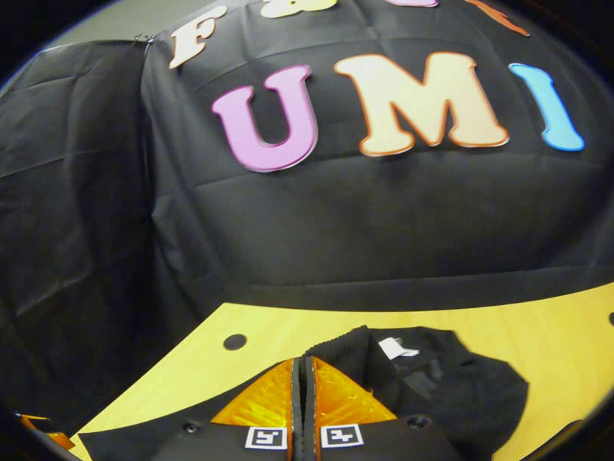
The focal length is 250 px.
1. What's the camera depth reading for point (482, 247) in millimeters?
Depth: 550 millimeters.
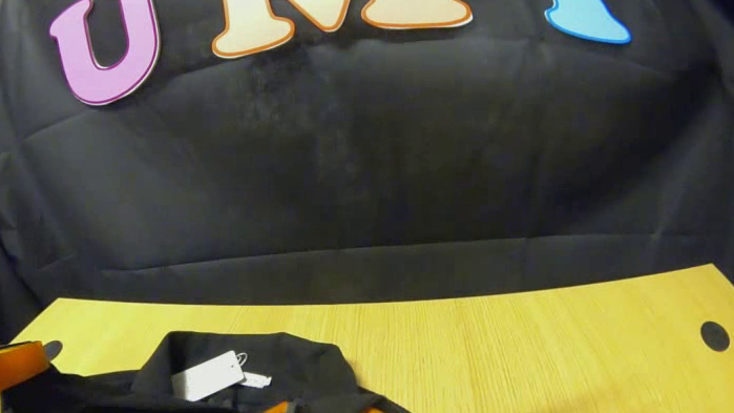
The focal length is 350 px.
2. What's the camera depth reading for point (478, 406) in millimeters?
Depth: 189 millimeters.
